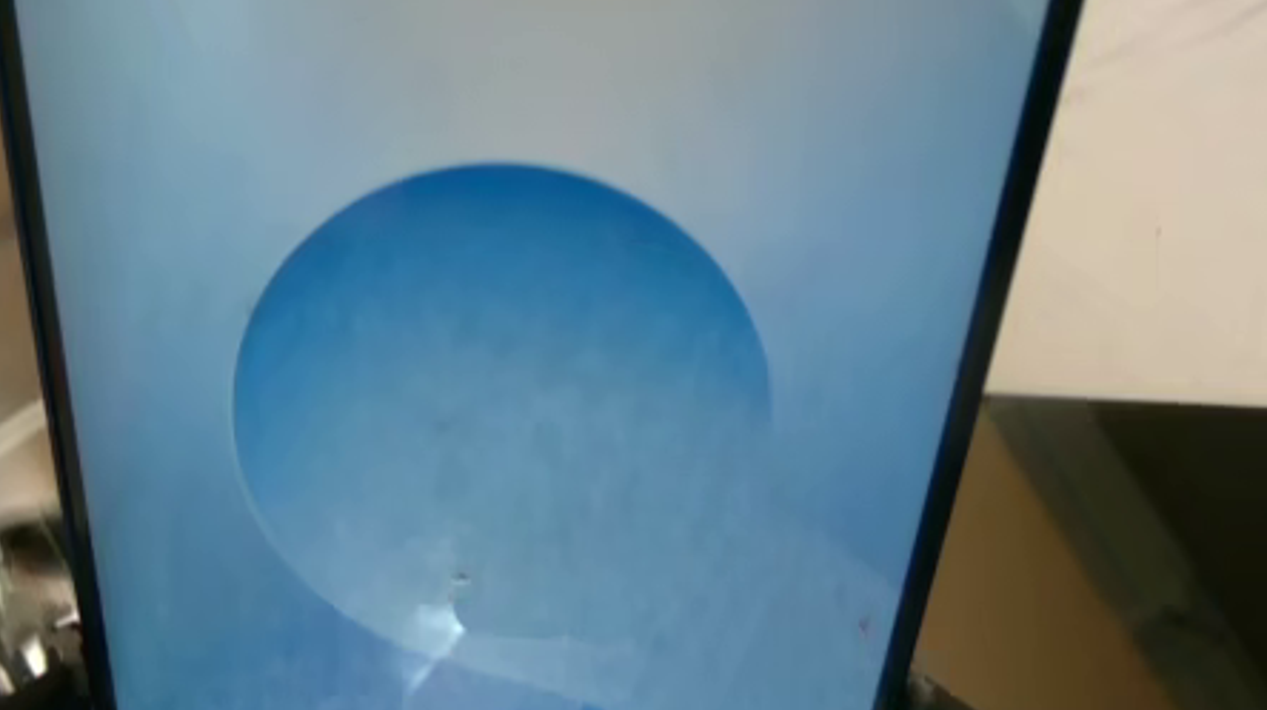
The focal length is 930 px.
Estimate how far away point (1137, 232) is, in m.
0.545
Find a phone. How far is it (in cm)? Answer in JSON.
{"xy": [529, 161], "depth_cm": 7.0}
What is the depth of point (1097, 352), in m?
0.659
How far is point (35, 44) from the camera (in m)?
0.065
